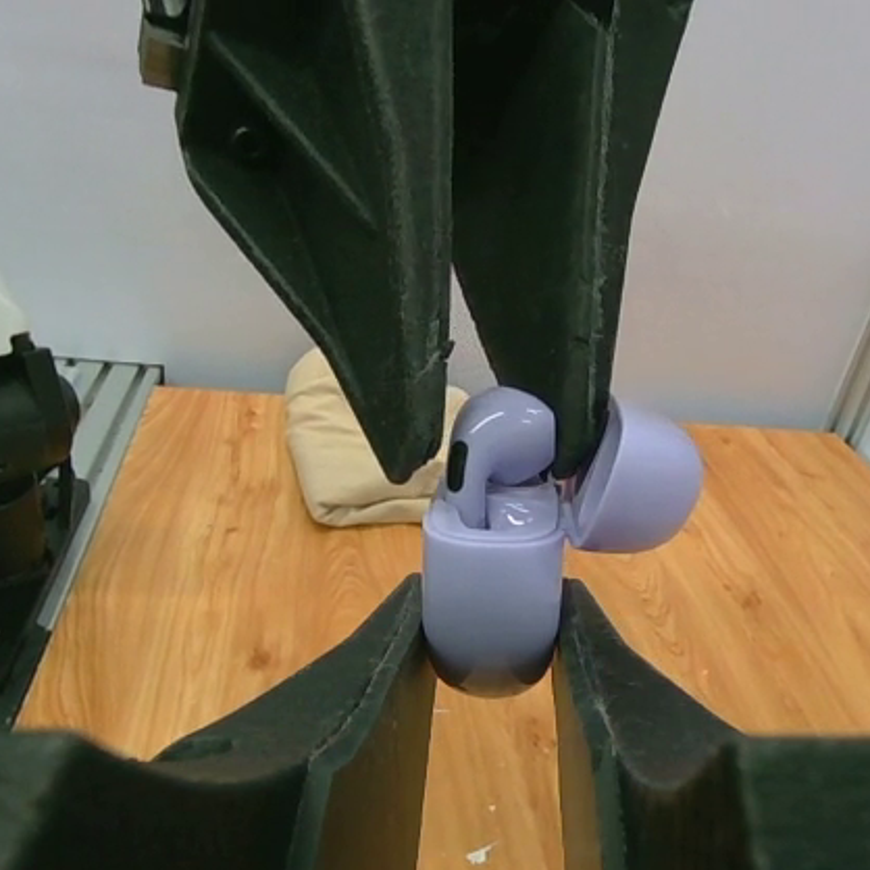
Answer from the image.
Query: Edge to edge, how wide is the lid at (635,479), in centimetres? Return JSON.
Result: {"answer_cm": 1.6}
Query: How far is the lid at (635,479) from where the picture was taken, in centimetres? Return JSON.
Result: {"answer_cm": 11.6}
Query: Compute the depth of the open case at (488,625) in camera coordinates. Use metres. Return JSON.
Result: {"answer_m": 0.111}
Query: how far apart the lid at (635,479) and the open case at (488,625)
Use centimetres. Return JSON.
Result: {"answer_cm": 2.9}
